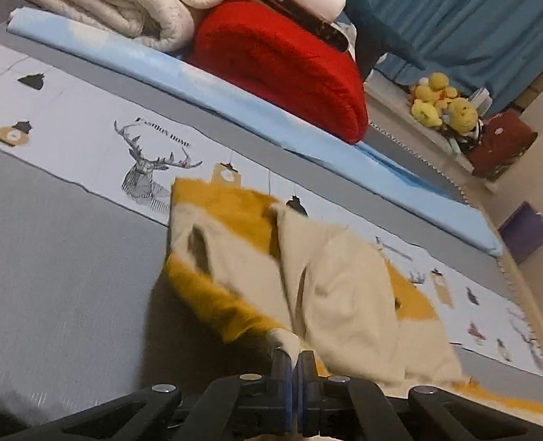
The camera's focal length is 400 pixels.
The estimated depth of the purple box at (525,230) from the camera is 164 centimetres.
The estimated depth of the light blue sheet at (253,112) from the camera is 104 centimetres.
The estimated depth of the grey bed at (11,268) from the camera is 40 centimetres.
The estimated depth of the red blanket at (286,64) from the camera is 105 centimetres.
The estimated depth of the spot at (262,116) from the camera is 105 centimetres.
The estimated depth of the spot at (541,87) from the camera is 204 centimetres.
